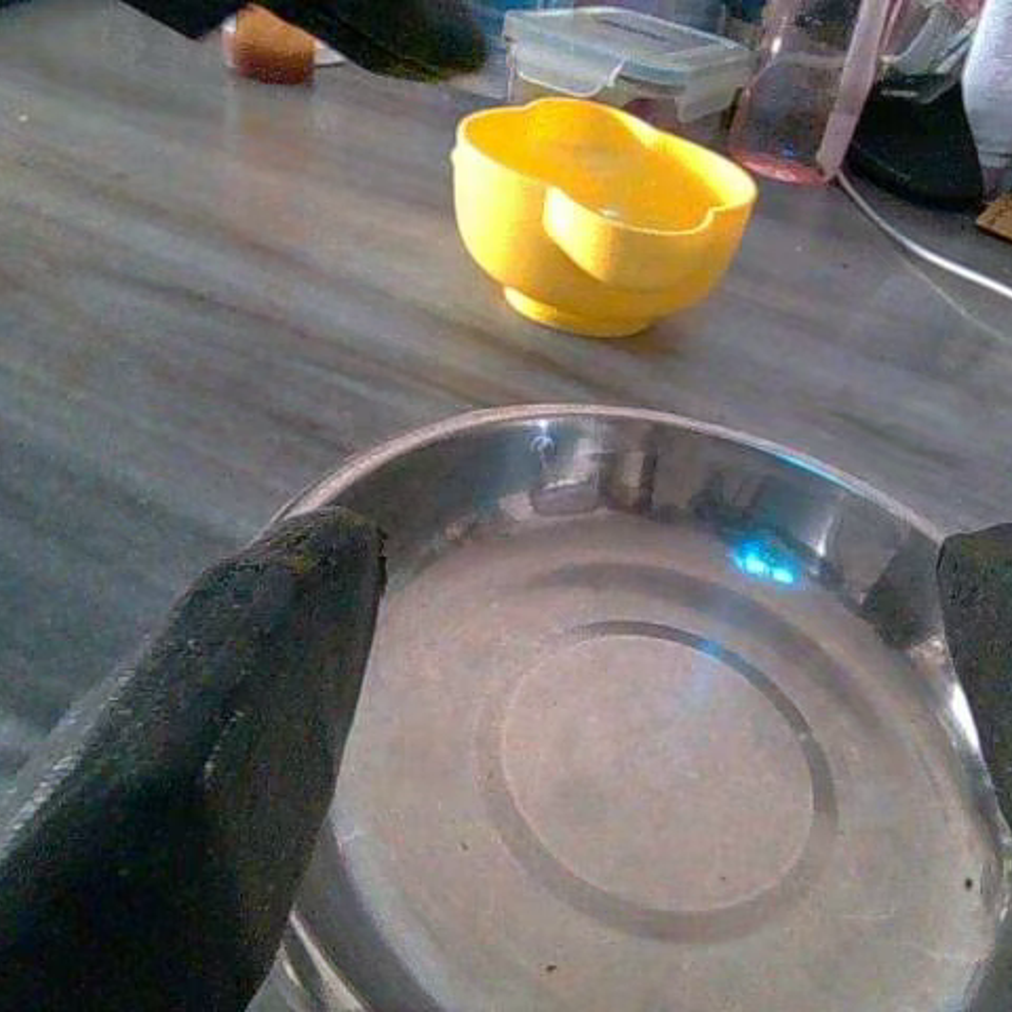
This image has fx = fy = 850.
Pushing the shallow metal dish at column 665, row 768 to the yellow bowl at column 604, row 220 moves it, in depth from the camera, farther
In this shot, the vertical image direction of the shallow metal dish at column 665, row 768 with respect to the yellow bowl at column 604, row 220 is down.
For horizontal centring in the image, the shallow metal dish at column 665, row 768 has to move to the left.
